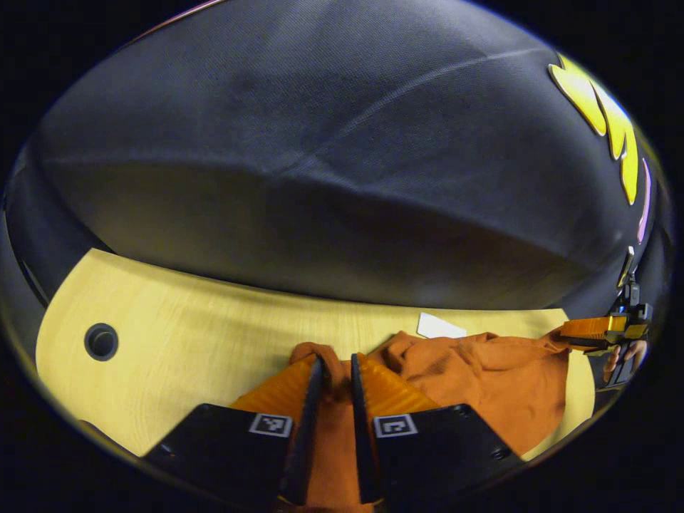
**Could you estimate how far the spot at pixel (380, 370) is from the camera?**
11.0 centimeters

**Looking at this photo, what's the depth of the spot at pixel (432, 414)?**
5.9 centimeters

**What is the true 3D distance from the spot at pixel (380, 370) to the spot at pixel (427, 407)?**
4.1 centimeters

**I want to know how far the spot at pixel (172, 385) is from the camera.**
11.3 centimeters

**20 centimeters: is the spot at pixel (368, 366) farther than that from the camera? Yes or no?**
no

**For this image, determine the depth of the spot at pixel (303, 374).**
10.1 centimeters

